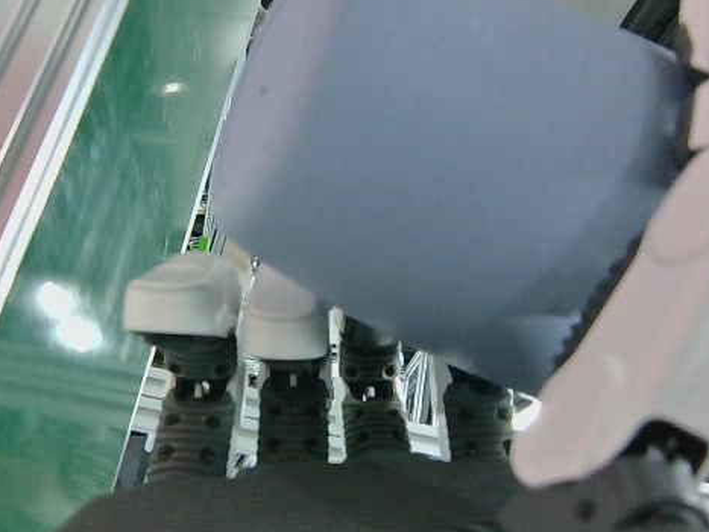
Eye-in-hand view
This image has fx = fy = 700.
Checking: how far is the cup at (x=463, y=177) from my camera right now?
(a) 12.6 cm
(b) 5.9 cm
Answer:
a
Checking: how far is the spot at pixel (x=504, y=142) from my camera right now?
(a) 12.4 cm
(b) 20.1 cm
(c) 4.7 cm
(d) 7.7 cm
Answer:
a
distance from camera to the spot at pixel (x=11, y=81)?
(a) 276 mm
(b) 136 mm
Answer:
a
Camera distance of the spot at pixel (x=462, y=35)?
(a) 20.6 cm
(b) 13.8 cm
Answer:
b
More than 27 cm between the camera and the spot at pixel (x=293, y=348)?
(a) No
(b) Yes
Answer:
a
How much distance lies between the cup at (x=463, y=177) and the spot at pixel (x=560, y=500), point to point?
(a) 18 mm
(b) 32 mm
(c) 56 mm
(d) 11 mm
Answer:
c
